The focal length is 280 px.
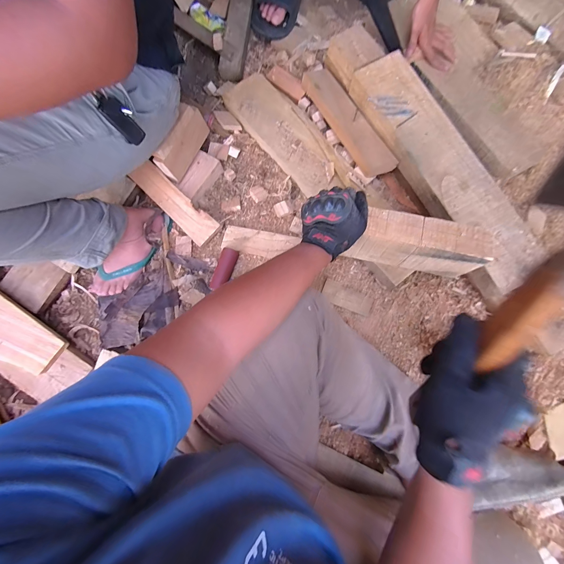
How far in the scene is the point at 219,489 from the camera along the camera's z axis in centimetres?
27.7

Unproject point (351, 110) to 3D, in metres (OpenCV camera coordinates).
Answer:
(0.165, -0.403, 0.648)

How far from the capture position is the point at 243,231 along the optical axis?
679 mm

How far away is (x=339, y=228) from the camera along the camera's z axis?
0.450 meters

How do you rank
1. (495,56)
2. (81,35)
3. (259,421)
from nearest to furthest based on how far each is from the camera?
(81,35), (259,421), (495,56)

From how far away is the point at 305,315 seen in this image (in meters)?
0.448

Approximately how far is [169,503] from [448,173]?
687mm

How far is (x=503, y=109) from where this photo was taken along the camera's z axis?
27.88 inches

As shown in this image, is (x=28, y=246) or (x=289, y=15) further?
(x=289, y=15)

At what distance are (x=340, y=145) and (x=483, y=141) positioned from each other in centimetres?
33.7

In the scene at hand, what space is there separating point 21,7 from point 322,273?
56.6cm

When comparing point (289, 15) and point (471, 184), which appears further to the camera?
point (289, 15)

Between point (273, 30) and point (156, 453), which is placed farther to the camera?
point (273, 30)

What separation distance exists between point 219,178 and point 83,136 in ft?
1.109

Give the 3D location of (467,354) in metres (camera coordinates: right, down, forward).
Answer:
(0.172, 0.067, 0.255)

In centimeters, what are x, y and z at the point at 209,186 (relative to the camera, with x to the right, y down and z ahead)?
(-18.5, -24.4, 70.4)

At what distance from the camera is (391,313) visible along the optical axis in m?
0.612

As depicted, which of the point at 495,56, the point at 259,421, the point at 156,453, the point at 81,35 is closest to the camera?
the point at 156,453

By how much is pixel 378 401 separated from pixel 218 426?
0.278m

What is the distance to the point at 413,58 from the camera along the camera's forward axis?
686 millimetres

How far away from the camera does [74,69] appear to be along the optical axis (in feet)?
0.942

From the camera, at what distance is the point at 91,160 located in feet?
1.439

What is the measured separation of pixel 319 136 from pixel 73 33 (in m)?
0.503
